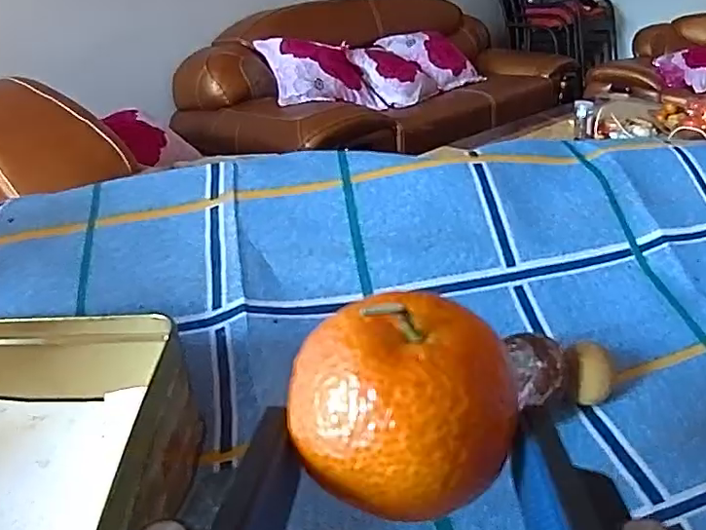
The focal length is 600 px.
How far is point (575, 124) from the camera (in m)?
1.77
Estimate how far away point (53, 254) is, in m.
0.30
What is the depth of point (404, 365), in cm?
10.0
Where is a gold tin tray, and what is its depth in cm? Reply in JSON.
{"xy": [23, 359], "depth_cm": 23.7}
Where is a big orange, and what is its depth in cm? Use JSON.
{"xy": [402, 407], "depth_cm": 9.7}
